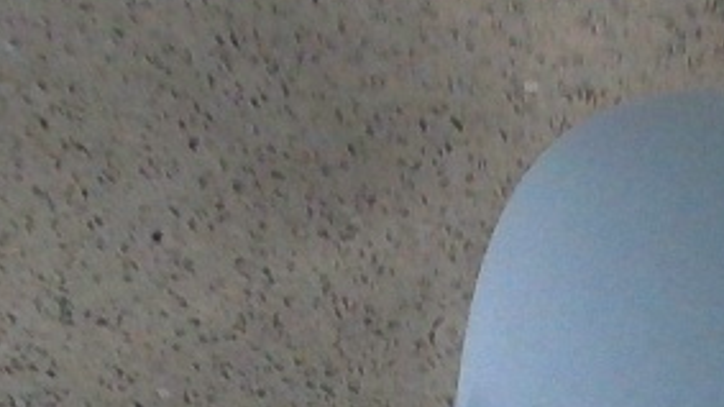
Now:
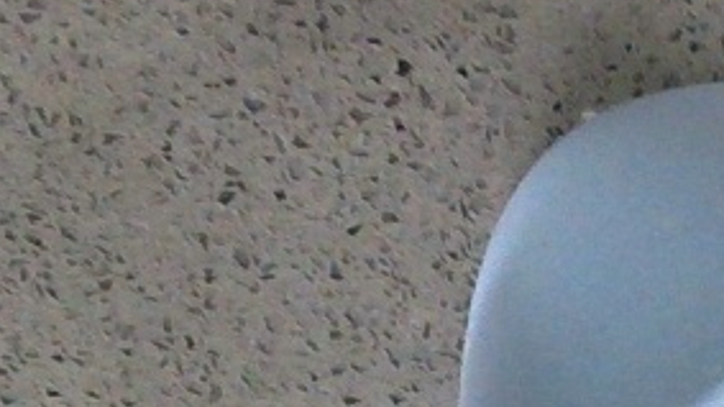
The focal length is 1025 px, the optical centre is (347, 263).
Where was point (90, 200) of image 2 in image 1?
[368, 368]
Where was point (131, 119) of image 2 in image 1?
[405, 316]
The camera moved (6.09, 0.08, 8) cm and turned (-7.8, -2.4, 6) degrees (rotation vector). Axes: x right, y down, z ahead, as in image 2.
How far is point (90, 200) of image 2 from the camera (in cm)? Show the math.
Match in image 1: (368, 368)
Lens distortion: small
Corrected for the turn = (368, 368) rotated by (7.8, 2.4, -6) degrees = (414, 223)
Shift in x = 414 - 90 = 324 px
Pixels from centre = 414 - 347 = 67 px
Depth = (focal length * move right - pixels from centre * move ahead) / shift = (1025 * 6.09 - 67 * 8) / 324 = (6242.25 - 536) / 324 = 5706.25 / 324 = 17.6 cm
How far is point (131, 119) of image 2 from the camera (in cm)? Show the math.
Match in image 1: (405, 316)
Lens distortion: small
Corrected for the turn = (405, 316) rotated by (7.8, 2.4, -6) degrees = (446, 168)
Shift in x = 446 - 131 = 315 px
Pixels from centre = 446 - 347 = 99 px
Depth = (focal length * move right - pixels from centre * move ahead) / shift = (1025 * 6.09 - 99 * 8) / 315 = (6242.25 - 792) / 315 = 5450.25 / 315 = 17.3 cm
